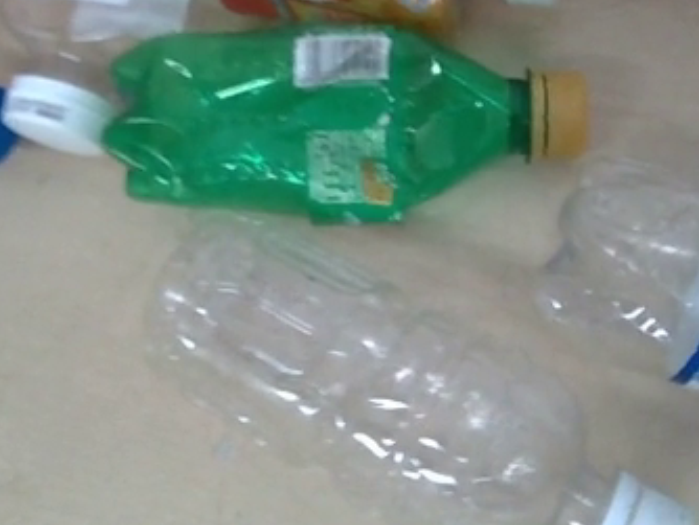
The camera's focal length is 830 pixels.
### For the tan cap at x=557, y=90 to have a smaller x coordinate than the green bottle at x=335, y=122, which way must the x-axis increase across the image: left or right?
A: left
B: right
A: left

### Would light from a torch held at the green bottle at x=335, y=122 have to travel left or right across the picture to reach the tan cap at x=557, y=90?
A: right
B: left
A: right

